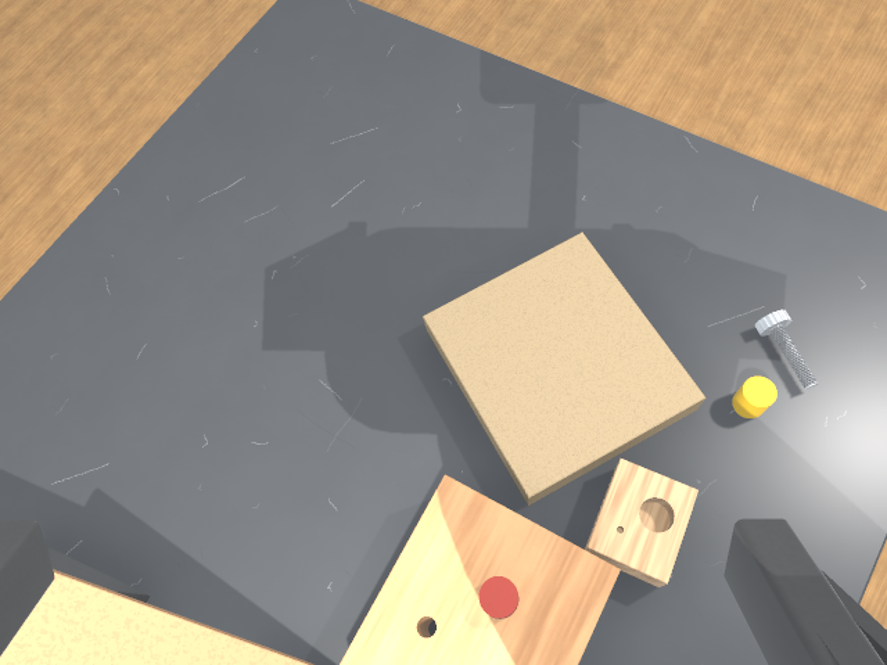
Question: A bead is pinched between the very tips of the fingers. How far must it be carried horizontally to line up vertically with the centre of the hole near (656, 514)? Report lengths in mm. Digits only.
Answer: 126

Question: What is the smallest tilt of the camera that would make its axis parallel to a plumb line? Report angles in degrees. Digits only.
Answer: 24

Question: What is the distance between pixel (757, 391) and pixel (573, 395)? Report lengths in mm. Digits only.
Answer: 126

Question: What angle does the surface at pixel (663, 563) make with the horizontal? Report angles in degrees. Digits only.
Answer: 0

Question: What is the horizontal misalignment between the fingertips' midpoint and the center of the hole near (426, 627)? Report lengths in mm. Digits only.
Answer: 39

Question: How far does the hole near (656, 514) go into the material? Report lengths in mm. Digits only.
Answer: 16

